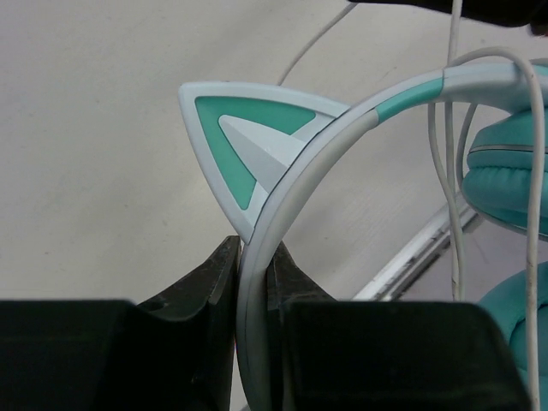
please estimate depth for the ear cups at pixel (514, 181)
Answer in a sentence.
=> The depth of the ear cups at pixel (514, 181) is 11.6 cm.
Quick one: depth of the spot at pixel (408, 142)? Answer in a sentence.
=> In camera coordinates, the spot at pixel (408, 142) has a depth of 38.6 cm.
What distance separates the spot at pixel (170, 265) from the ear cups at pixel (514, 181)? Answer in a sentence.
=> The spot at pixel (170, 265) and the ear cups at pixel (514, 181) are 31.7 cm apart.
